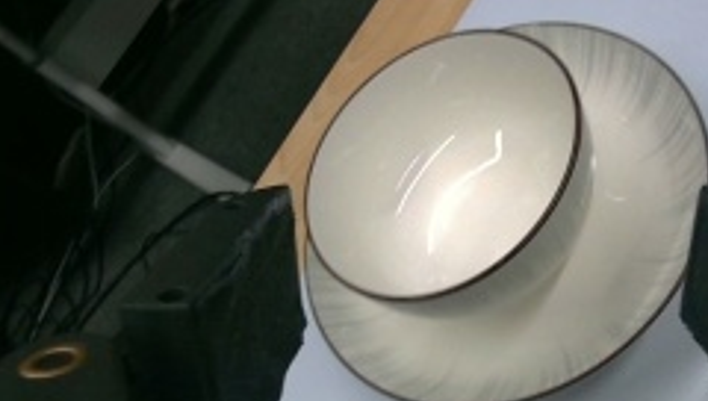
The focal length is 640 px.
(1) Determine the distance from the surface at column 697, row 151 to the surface at column 199, row 128. (in metres) Return JSON.
Solution: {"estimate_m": 1.69}
(2) Farther one, the surface at column 104, row 237 or the surface at column 697, row 151? Return JSON.
Solution: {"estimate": "surface at column 104, row 237"}
(3) Which has the larger depth value, the surface at column 57, row 81 or the surface at column 591, row 84? Return JSON.
Solution: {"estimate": "surface at column 57, row 81"}
